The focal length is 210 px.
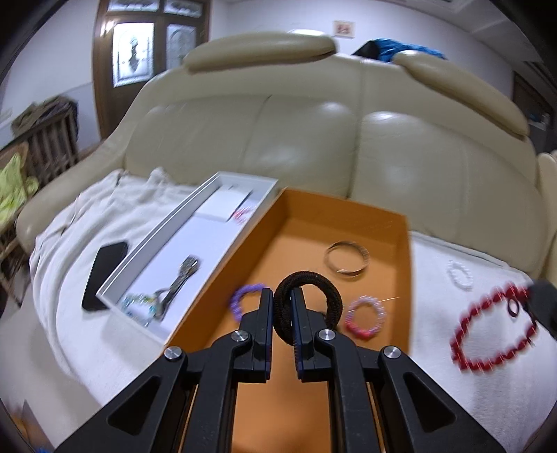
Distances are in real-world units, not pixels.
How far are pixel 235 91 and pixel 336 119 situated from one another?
31.9cm

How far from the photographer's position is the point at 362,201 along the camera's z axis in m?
0.414

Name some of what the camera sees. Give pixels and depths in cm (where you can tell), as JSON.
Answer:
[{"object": "dark red bead string", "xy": [487, 331]}, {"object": "tray", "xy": [195, 244], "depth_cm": 31.5}, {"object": "purple beaded bracelet", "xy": [244, 296]}]

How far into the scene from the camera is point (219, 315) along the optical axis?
0.221 m

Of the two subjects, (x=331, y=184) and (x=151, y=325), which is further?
(x=331, y=184)

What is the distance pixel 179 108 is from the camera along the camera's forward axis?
1.687ft

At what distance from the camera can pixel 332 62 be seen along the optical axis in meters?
0.430

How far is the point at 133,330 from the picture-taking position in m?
0.206

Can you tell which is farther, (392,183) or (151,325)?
(392,183)

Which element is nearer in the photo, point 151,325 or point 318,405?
point 318,405

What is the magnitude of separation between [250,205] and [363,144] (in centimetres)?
27.7

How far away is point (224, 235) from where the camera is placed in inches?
13.14

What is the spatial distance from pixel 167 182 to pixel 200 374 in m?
0.514

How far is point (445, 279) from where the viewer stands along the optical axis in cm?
26.8

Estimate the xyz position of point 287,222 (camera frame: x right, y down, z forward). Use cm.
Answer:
(1.5, -2.7, 35.4)

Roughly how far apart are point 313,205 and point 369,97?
1.244 ft

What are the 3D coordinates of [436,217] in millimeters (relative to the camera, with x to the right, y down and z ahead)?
(313, -43, 338)

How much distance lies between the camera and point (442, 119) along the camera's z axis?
0.360 m
